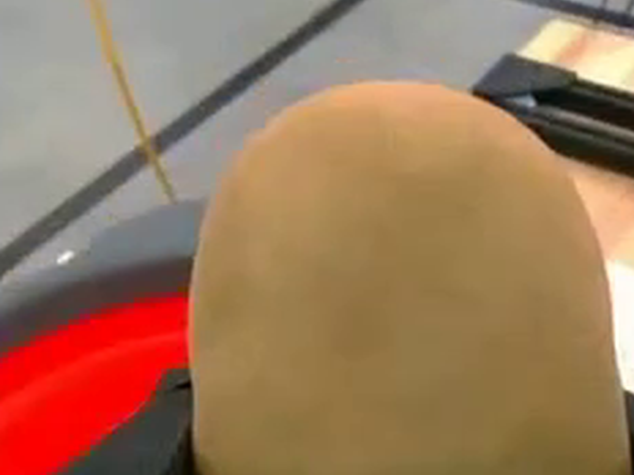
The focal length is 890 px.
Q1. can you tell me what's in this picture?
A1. a blurry close-up of a big smooth tan thing, with something curved on the left, a grey surface with dark lines behind it, and a black object on the right.

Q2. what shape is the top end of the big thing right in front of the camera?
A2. its top end is rounded, like a dome.

Q3. Along the viewing direction, how far away is the spot at column 405, row 386? [meters] Just the number.
A3. 0.08

Q4. Give me the range from the camera to the point at column 296, row 288. [meters] Just the number.
A4. 0.08

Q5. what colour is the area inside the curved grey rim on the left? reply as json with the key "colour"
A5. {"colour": "red"}

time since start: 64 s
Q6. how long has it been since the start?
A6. it's been 64 seconds since the start.

